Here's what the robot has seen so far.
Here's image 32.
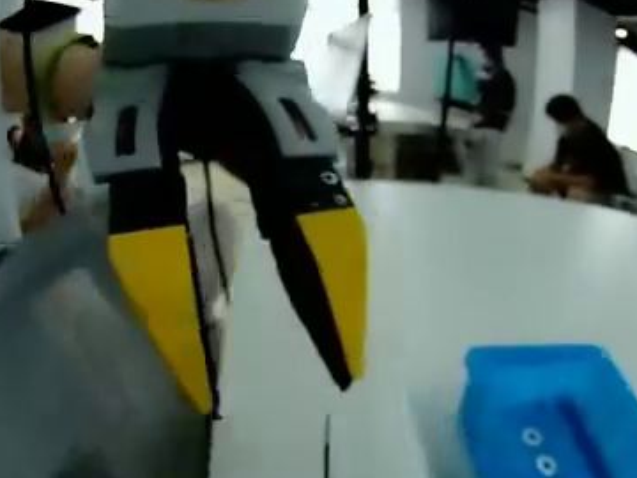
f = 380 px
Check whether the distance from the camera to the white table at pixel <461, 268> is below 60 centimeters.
Yes.

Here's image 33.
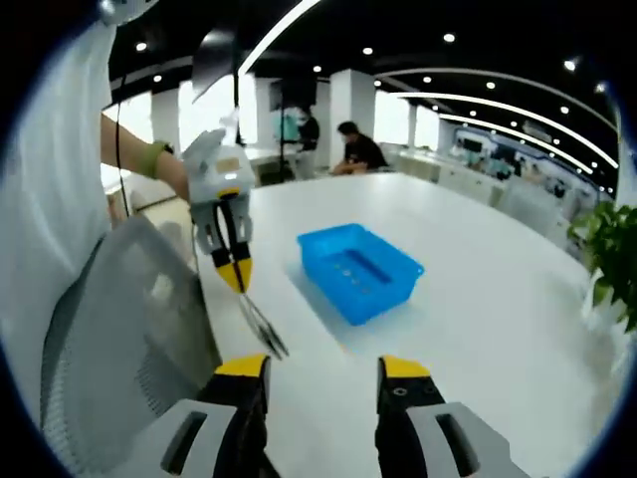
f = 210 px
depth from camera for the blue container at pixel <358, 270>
35.0 centimeters.

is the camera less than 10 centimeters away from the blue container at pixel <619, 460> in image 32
No.

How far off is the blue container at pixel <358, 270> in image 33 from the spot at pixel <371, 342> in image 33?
14.0 centimeters.

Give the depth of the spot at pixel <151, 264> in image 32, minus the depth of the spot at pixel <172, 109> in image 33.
-240.9 centimeters.

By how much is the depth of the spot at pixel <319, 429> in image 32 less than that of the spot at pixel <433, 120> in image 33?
470.3 centimeters.

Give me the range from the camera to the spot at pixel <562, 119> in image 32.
179.0 centimeters.

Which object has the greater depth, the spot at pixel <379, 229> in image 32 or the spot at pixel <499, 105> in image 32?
The spot at pixel <499, 105> in image 32.

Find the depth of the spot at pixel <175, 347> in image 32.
7.7 centimeters.

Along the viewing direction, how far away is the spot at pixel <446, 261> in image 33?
38.4 centimeters.

